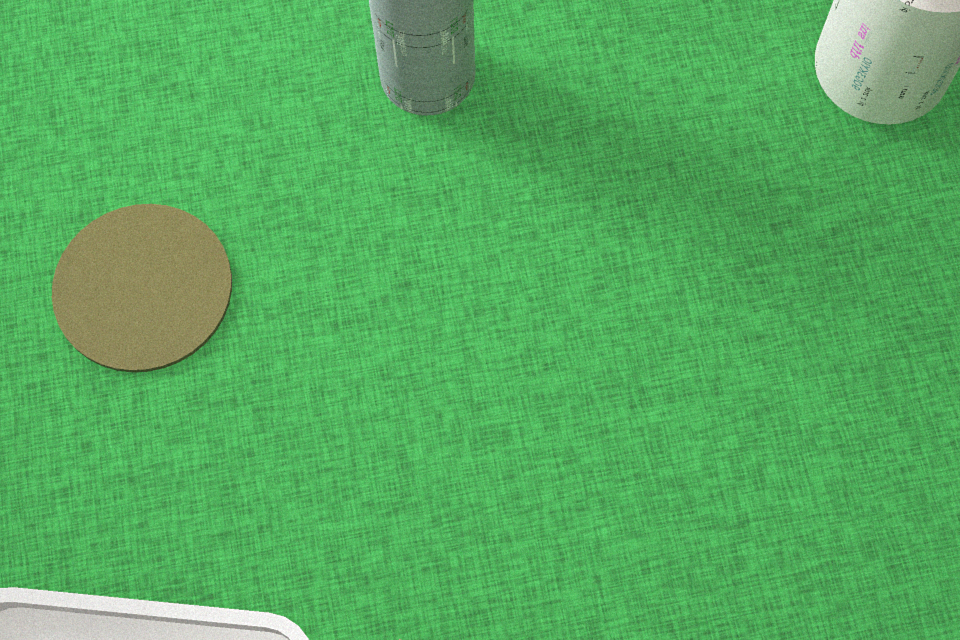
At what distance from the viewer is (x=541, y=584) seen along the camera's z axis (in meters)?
0.74

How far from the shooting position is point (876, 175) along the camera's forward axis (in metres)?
0.82

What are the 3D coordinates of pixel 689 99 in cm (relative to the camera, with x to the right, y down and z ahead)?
(11.6, -12.2, 83.7)

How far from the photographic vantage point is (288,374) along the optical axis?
78.2cm

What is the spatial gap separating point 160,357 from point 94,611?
0.441 ft

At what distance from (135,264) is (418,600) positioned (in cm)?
23.4

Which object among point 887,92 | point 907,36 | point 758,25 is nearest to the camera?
point 907,36

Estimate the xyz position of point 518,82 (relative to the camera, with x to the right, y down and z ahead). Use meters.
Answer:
(0.021, -0.132, 0.842)

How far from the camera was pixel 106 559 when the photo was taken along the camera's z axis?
0.75 metres

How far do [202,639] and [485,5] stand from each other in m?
0.38

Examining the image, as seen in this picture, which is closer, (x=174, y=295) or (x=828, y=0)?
(x=174, y=295)

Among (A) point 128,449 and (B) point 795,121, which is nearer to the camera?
(A) point 128,449

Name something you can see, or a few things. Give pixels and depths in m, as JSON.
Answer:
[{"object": "coaster", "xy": [142, 288], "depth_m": 0.796}]

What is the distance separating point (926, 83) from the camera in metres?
0.78

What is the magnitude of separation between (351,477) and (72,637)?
0.15 meters

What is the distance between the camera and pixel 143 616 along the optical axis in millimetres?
726

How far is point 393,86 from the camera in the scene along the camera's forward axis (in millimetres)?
813

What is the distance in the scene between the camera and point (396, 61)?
0.78m
